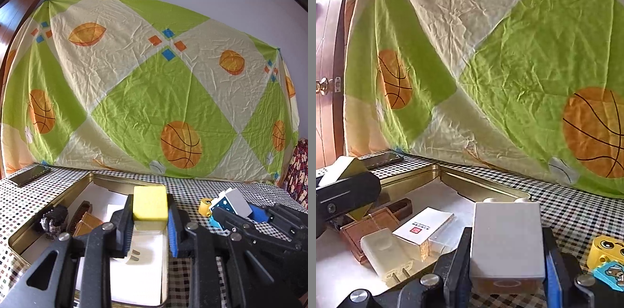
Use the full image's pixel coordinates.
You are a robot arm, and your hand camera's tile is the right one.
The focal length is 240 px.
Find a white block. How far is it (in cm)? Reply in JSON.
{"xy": [507, 239], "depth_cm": 10.0}
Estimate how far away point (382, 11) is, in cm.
49.2
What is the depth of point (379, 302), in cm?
6.5
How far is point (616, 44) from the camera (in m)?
0.339
